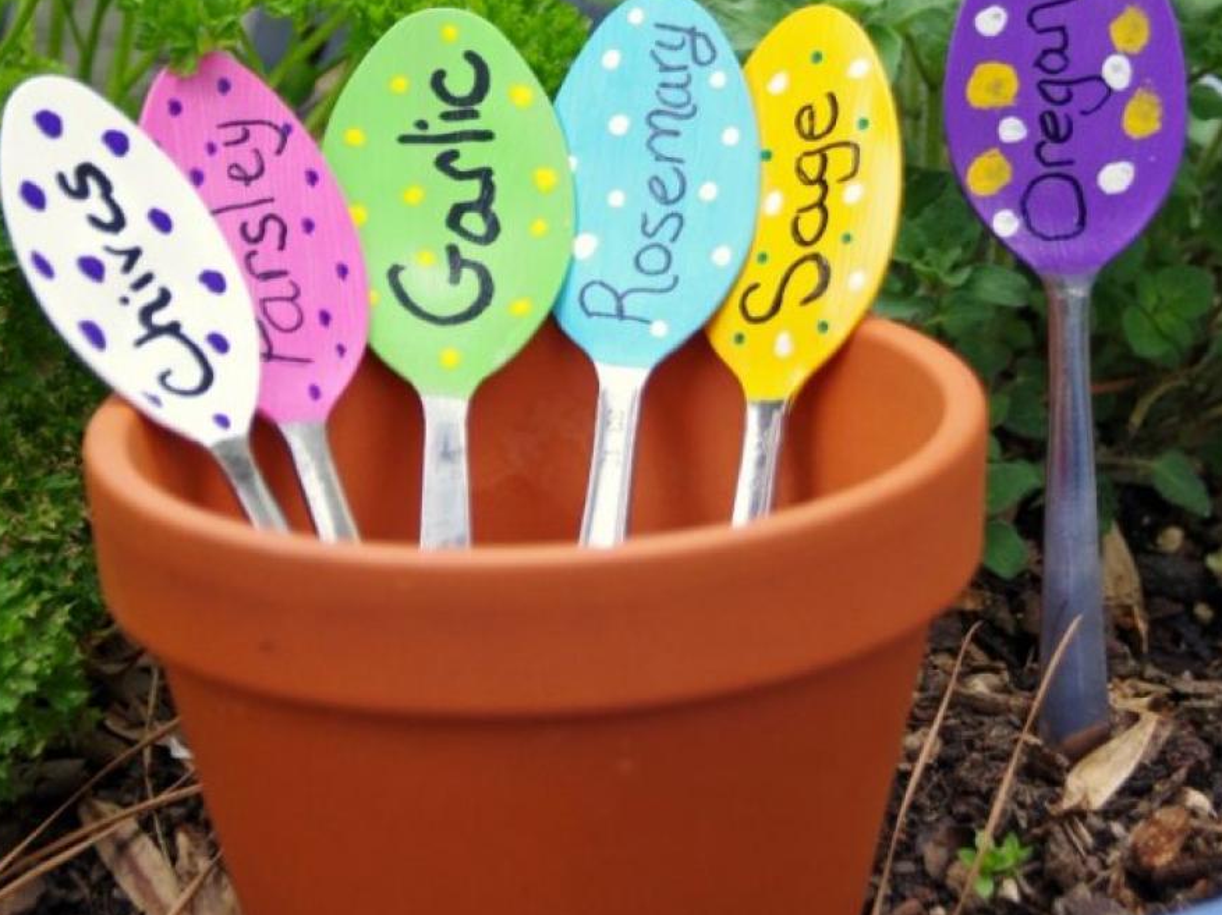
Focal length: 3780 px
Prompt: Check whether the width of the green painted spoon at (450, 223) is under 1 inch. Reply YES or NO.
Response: NO

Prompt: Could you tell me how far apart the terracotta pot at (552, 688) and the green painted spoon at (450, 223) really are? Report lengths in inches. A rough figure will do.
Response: About 5 inches

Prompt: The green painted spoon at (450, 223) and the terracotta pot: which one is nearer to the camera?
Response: The terracotta pot

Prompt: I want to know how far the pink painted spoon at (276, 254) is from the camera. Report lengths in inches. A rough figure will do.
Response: About 25 inches

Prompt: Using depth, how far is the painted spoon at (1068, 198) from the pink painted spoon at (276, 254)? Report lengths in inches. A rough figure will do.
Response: About 5 inches

